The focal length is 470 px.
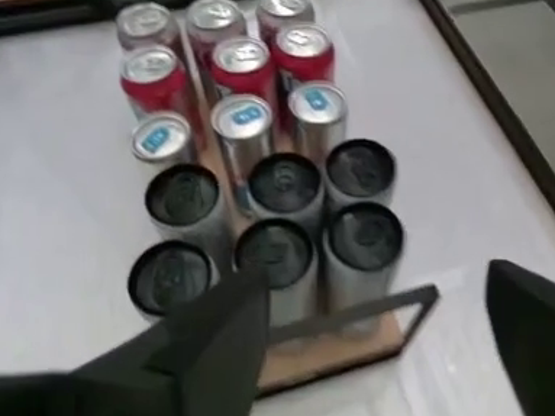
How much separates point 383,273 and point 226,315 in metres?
0.25

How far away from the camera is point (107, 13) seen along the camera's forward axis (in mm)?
781

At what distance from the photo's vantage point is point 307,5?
1.685 ft

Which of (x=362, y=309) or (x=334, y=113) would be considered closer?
(x=362, y=309)

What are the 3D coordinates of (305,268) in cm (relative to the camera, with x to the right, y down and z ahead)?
(1.9, 4.1, 31.7)

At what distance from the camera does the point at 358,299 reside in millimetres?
331

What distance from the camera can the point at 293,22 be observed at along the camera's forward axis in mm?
503

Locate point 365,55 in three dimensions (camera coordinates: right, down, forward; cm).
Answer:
(13.4, -22.9, 69.8)

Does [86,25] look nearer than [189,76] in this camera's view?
No

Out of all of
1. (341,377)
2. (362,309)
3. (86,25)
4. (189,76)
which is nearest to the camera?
(362,309)

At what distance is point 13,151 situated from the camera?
2.081 feet

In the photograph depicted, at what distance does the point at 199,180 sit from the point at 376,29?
1.643ft

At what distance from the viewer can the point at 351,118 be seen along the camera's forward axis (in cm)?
63.4

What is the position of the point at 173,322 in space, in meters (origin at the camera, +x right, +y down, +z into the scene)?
(-0.017, 0.018, 0.078)

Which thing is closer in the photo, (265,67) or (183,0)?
(265,67)

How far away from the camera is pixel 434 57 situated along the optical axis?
691mm

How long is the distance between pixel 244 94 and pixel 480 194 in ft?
1.01

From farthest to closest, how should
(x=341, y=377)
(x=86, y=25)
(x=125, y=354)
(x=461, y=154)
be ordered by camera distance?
1. (x=86, y=25)
2. (x=461, y=154)
3. (x=341, y=377)
4. (x=125, y=354)

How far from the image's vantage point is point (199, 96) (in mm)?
573

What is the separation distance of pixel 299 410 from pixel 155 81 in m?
0.34

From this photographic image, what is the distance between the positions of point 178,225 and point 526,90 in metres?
1.81

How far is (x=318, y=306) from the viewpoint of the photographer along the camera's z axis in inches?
14.13
